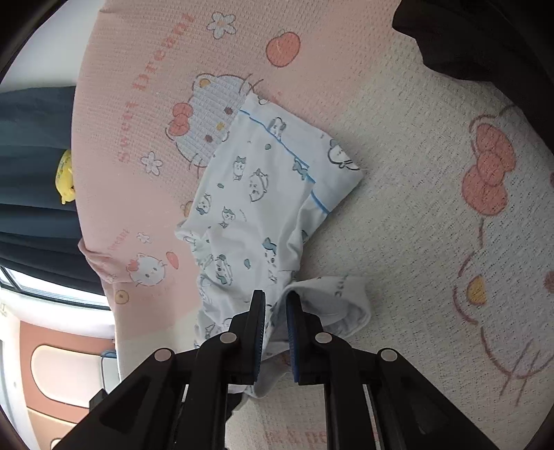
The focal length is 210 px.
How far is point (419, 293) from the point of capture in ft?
0.303

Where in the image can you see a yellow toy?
(66, 177)

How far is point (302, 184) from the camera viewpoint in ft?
0.592

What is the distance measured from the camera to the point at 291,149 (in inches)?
7.83

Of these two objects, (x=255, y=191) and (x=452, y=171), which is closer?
(x=452, y=171)

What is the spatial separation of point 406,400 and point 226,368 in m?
0.061

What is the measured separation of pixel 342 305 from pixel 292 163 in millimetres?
139

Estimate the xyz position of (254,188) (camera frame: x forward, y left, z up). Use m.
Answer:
(0.240, 0.025, 0.057)

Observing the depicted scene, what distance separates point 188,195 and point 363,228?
1.231 ft

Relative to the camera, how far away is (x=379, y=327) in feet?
0.354

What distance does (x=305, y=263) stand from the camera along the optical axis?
168 millimetres

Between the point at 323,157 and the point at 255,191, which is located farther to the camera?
the point at 255,191

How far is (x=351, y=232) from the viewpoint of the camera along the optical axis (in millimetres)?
136

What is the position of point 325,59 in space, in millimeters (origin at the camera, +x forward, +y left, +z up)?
(169, -53, 197)

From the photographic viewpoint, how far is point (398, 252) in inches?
4.21

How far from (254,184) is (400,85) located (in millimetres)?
186

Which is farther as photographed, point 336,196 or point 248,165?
point 248,165

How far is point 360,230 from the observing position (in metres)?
0.130
